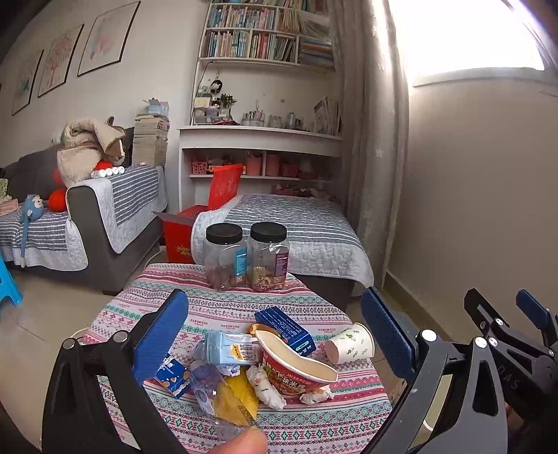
Estimate the true distance between the spot at (170,255) and the spot at (122,374). Report lengths in centimeters. -> 109 centimeters.
Estimate the true distance between the spot at (391,332) and the spot at (273,75). Report lengths in centimeters. -> 167 centimeters.
Estimate the true distance between the spot at (201,299) and the spot at (161,188). Report lengths in centimeters. -> 103 centimeters.
What's the depth to the spot at (161,188)? Report lengths in centimeters. -> 124 centimeters.
Depth of the spot at (126,78) from the viewer? Report lengths in centimeters. -> 101 centimeters.
How far is the spot at (170,255) beyond the spot at (201,299) as seen from the camera? Report lengths in centimeters. -> 51 centimeters.
What depth does the camera see the spot at (273,75) at? Report lengths in centimeters. -> 127 centimeters.
distance from camera to the spot at (122,374)? Report lengths in centimeters. -> 5 centimeters.
